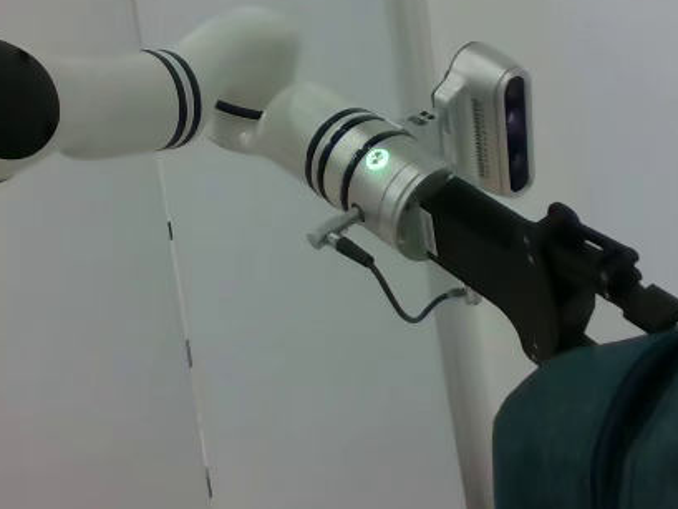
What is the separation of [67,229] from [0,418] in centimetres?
28.1

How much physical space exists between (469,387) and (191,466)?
0.412 meters

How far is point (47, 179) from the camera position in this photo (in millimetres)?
1426

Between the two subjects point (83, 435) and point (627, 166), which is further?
point (83, 435)

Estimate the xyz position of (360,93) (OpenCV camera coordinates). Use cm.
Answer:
(3.0, -22.6, 140.9)

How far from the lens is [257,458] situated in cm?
142.7

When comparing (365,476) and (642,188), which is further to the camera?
(365,476)

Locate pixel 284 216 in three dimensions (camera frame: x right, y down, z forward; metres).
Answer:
(-0.078, -0.054, 1.425)

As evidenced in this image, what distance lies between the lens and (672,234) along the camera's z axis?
34.76 inches

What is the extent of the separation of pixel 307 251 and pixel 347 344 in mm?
144

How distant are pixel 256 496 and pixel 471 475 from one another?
1.009 ft

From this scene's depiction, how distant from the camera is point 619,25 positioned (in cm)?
91.0

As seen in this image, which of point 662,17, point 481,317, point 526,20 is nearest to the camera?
point 662,17

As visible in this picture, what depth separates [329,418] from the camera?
1.424 m

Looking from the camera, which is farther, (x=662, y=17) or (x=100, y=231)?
(x=100, y=231)

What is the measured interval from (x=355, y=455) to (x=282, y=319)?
0.717ft

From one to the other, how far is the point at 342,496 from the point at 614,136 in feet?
2.308

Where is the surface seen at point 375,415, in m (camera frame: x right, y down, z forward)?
(0.052, 0.228, 1.421)

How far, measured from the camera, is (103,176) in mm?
1432

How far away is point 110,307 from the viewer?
1434mm

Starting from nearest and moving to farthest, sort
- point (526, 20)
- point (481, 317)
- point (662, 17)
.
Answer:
point (662, 17) → point (526, 20) → point (481, 317)

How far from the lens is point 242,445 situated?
4.689ft

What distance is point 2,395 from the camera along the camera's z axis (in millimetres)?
1417
